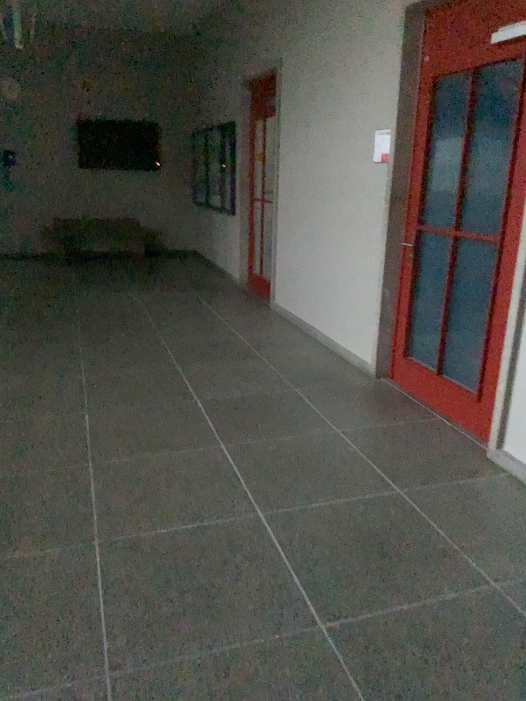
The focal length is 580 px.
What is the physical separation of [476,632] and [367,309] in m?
2.65

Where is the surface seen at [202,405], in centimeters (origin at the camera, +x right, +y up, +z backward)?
(-37, -39, -365)

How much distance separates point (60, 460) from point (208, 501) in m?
0.85

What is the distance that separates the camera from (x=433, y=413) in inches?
142

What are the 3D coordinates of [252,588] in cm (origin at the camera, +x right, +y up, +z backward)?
(-4, -88, -208)

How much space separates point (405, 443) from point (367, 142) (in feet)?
7.07

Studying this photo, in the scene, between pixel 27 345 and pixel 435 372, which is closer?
pixel 435 372

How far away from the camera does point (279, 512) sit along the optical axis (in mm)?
2545

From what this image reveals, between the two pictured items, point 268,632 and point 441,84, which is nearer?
point 268,632

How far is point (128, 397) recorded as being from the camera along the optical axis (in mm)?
3744

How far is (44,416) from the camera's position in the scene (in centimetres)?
344

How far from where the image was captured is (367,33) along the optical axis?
402 centimetres

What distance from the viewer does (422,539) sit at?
93.5 inches

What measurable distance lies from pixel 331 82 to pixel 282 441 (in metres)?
2.97

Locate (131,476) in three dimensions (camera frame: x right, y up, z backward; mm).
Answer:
(-629, -645, -2803)

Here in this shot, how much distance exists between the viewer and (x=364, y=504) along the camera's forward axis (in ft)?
8.61

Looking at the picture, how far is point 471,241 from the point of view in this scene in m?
3.21

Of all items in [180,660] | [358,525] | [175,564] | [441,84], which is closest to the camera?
[180,660]

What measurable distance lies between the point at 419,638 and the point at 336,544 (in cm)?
52

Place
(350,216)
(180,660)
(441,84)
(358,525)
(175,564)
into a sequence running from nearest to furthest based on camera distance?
1. (180,660)
2. (175,564)
3. (358,525)
4. (441,84)
5. (350,216)

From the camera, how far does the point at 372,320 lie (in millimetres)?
4160

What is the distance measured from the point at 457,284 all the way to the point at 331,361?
143 centimetres

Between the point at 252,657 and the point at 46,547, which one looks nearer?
the point at 252,657
